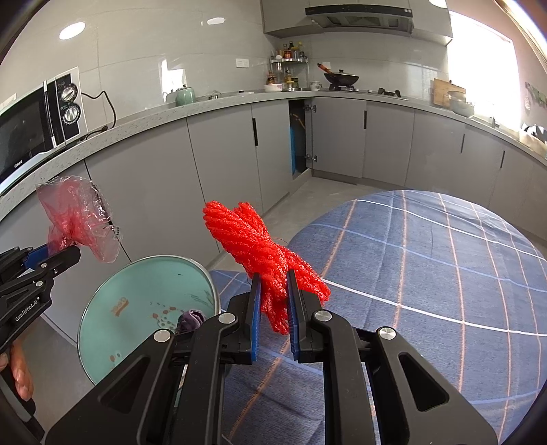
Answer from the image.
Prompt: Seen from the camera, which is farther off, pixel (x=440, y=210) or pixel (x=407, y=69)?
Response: pixel (x=407, y=69)

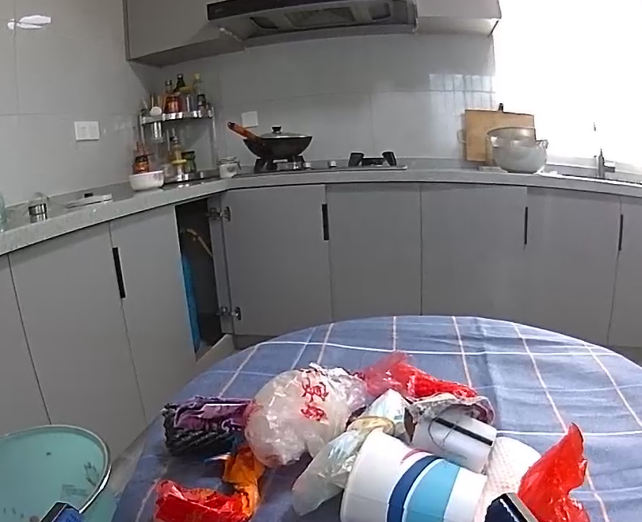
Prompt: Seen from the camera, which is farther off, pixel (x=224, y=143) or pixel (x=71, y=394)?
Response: pixel (x=224, y=143)

